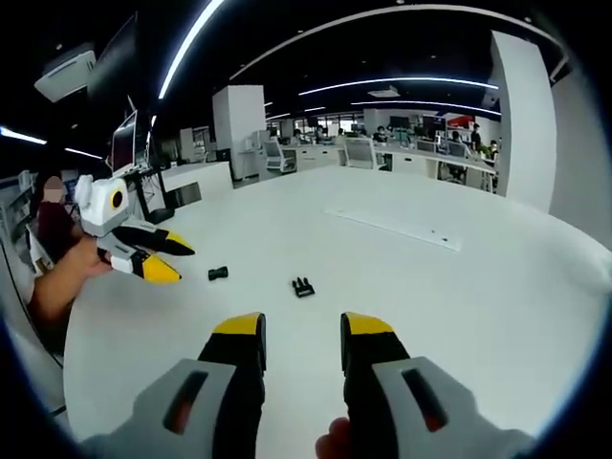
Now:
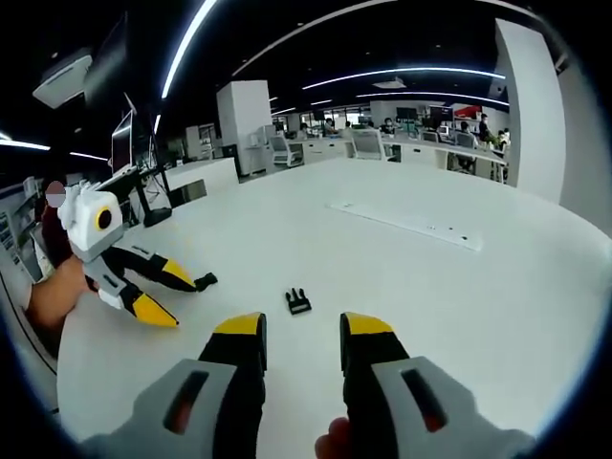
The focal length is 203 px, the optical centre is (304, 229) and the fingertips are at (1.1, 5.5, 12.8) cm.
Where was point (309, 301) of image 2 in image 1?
[312, 287]
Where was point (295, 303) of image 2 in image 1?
[301, 289]
